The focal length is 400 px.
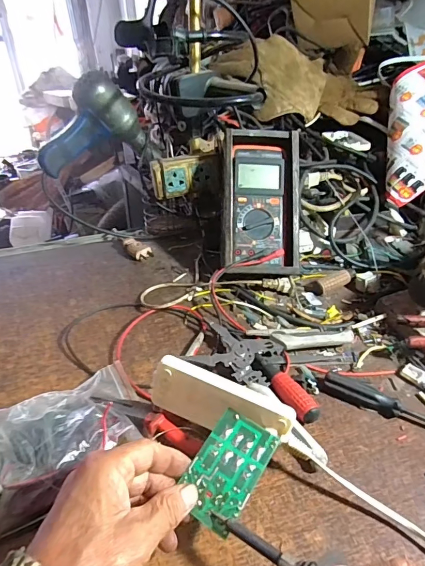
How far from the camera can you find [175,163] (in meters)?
0.593

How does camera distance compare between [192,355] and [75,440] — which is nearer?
[75,440]

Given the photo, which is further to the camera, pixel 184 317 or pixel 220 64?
pixel 220 64

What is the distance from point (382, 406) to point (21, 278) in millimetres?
497

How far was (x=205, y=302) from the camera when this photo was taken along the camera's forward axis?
1.782 feet

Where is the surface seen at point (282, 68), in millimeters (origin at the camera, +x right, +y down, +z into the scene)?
(126, -390, 729)

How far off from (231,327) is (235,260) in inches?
4.60

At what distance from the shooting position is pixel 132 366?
0.448 meters

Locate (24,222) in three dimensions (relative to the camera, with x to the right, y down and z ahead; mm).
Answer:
(-882, -282, 1876)

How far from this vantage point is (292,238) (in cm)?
57.2

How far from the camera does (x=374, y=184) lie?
678mm

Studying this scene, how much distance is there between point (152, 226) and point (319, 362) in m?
0.373

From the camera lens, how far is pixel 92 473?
25.8 cm

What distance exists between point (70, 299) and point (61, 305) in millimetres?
16

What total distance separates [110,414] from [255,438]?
135 mm

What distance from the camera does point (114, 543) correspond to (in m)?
0.233

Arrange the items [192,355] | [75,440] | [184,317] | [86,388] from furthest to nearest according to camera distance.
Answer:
[184,317] → [192,355] → [86,388] → [75,440]

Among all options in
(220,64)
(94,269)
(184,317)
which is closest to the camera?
(184,317)

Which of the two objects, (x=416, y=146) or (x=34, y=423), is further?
(x=416, y=146)

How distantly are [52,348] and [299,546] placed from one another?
0.325m

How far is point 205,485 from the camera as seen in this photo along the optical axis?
0.306 metres

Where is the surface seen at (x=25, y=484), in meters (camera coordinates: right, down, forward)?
(-0.148, 0.159, 0.316)

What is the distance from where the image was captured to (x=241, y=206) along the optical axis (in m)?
0.575
